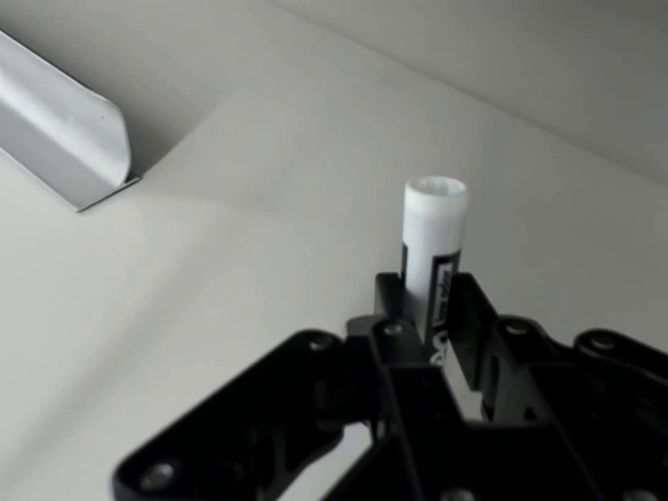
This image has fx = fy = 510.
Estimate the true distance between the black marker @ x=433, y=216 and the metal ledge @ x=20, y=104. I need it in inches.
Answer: 11.2
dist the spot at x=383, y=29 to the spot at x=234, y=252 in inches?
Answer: 11.4
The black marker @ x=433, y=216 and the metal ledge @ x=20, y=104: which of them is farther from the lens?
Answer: metal ledge
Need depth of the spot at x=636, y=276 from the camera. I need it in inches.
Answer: 12.0
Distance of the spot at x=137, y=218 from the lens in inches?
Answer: 10.7
